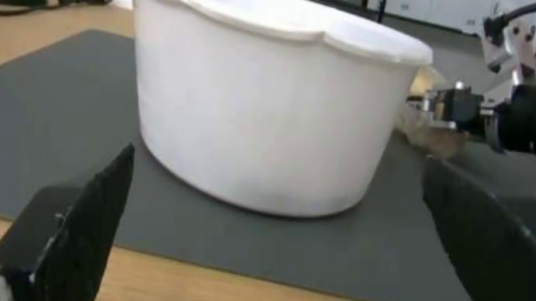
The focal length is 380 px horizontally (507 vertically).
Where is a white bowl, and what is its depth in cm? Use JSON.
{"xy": [263, 98], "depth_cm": 21.0}
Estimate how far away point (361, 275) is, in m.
0.230
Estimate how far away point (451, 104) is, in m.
0.393
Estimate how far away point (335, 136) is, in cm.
22.8
